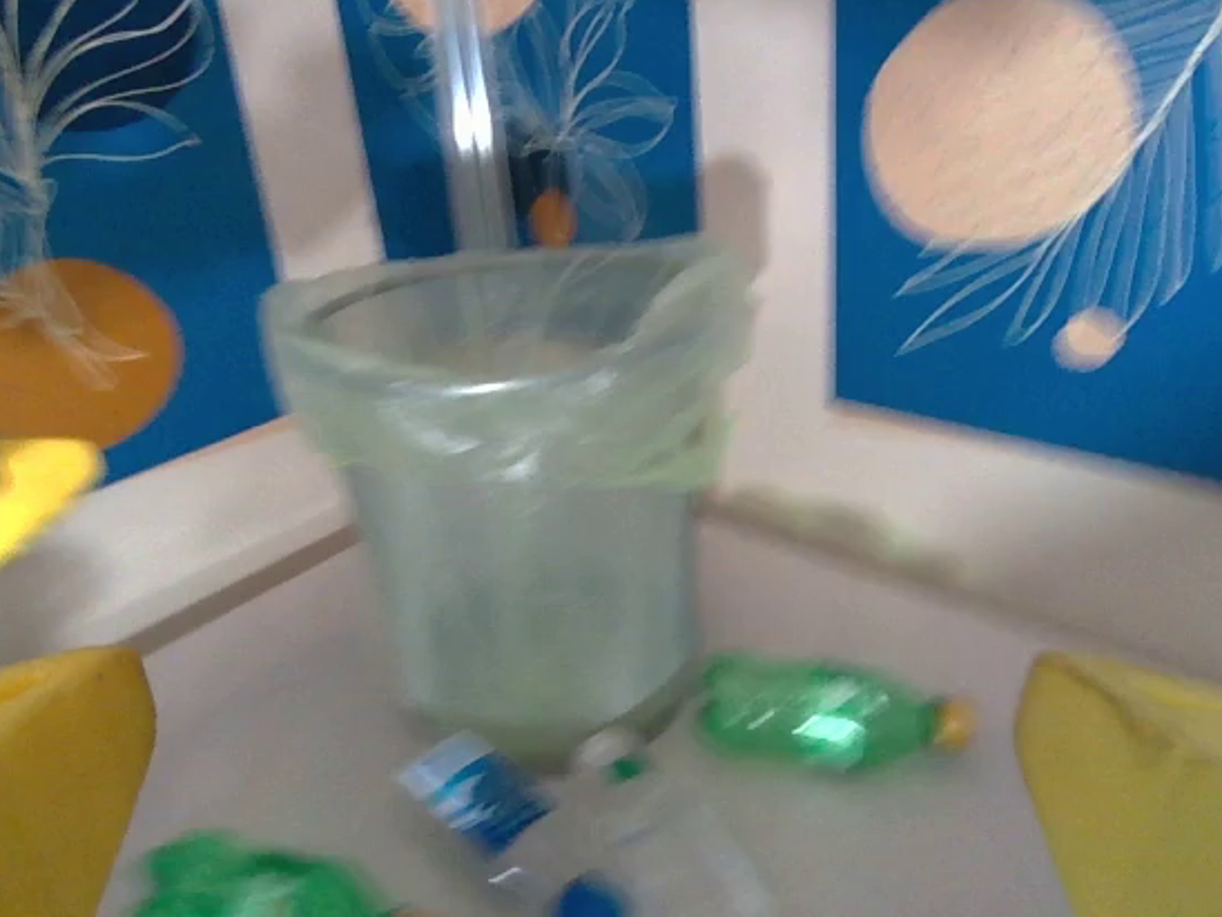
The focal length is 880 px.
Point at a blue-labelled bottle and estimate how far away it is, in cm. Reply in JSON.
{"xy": [531, 817], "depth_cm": 45.6}
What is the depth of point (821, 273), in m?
0.705
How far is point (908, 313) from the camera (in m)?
0.664
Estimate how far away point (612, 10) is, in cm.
76.3
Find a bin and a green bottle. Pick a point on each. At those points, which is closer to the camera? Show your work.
Bin: at (513, 471), depth ≈ 44.0 cm
Green bottle: at (823, 712), depth ≈ 51.6 cm
Comparison: 44.0 < 51.6
Closer: bin
